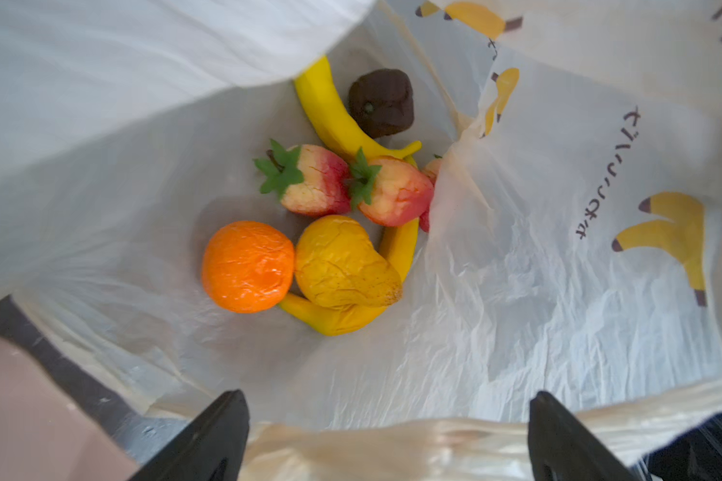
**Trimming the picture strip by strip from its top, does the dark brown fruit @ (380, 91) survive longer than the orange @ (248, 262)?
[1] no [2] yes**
1

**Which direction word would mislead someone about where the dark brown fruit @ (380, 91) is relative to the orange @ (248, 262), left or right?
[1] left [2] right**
1

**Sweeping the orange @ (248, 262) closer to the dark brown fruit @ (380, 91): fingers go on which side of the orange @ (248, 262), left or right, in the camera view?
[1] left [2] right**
1

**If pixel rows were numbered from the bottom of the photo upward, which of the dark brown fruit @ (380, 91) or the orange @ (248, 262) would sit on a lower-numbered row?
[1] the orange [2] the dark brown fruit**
1

